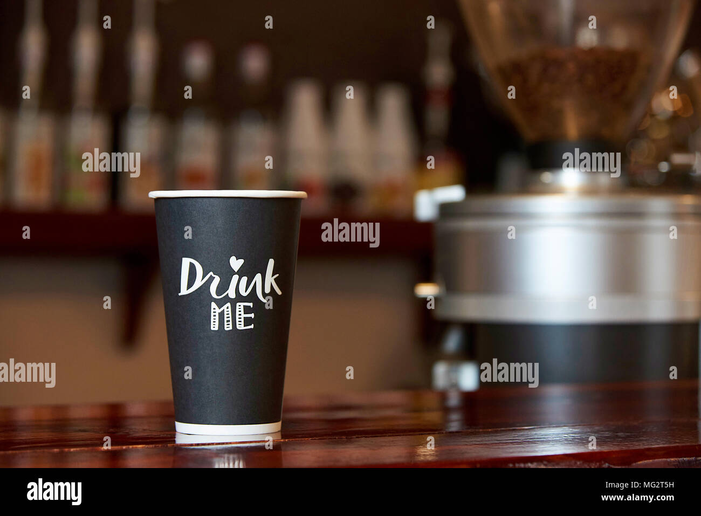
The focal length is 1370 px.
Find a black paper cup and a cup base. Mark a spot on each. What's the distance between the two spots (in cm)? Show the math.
Black paper cup: pixel (228, 303), depth ≈ 75.7 cm
Cup base: pixel (227, 428), depth ≈ 76.2 cm
Offset in the image plane ≈ 6.9 cm
Depth offset = 76.2 − 75.7 = 0.5 cm
Distance = √(offset in the image plane² + depth offset²) = √(6.9² + 0.5²) = 6.9 cm
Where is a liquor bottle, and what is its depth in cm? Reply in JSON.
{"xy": [438, 112], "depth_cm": 250.1}
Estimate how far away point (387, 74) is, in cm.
250.1
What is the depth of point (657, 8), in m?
1.33
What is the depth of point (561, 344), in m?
1.22
